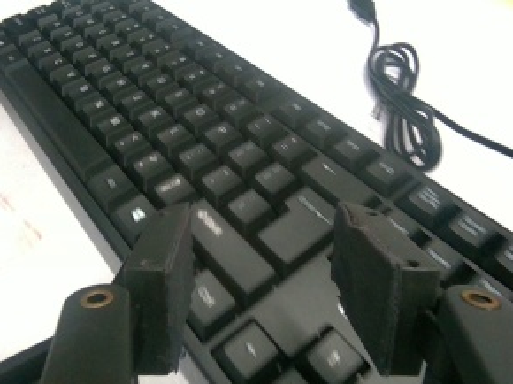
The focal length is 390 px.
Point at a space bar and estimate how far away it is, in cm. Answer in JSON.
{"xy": [85, 154], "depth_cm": 18.6}
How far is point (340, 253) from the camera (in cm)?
9.7
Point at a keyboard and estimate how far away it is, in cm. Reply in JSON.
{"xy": [165, 126], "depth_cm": 19.7}
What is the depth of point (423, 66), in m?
0.26
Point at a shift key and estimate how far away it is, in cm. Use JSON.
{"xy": [241, 269], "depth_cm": 14.4}
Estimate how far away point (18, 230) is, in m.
0.18
